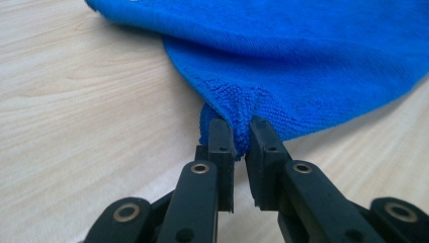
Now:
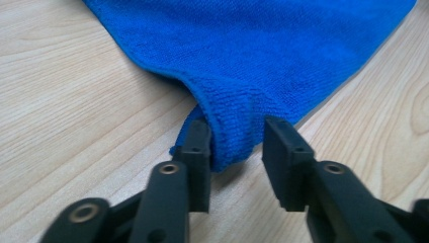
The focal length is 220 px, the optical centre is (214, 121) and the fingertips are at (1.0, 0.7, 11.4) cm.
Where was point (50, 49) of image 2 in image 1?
[92, 89]
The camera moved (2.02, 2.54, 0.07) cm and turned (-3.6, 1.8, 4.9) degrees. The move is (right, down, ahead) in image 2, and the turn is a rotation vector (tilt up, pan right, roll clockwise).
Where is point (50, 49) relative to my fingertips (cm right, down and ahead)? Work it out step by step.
Same point in image 1: (92, 89)
Lens distortion: small
With the camera's turn undone = (92, 89) rotated by (3.6, -1.8, -4.9) degrees = (79, 85)
Shift in y = 85 − 49 = 36 px
Pixels from centre = 85 − 121 = -36 px
Depth = (focal length × move down − pixels from centre × move ahead) / shift = (220 × 2.54 − (-36) × 0.07) / 36 = (558.8 − (-2.52)) / 36 = 561.32 / 36 = 15.6 cm
Right of the camera ≈ -11.8 cm
Down from the camera ≈ -5.2 cm
From the fingertips = (right, down, depth) − fingertips = (-11.8, -5.2, 15.6) − (1.0, 0.7, 11.4) = (-12.8, -5.9, 4.2) cm
Would closing now pinch that exact spot? no
